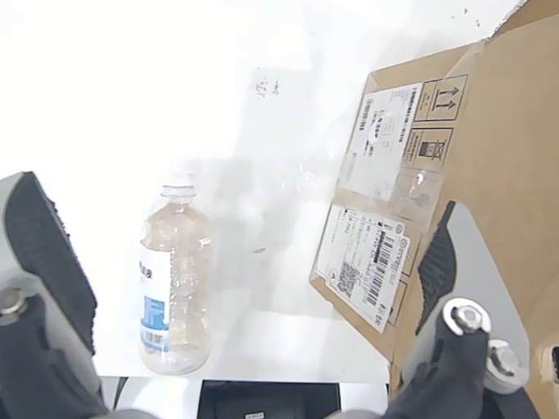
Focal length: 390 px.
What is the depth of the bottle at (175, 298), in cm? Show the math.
Real size ≈ 18.3 cm
Endpoints: (175, 172), (175, 374)
Size in the image = 374 - 172 = 202 px
Distance = focal length · real size / size in the image = 390 · 18.3 / 202 = 35.3 cm
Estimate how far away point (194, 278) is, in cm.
34.9
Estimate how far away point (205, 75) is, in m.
0.374
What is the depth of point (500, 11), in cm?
44.0
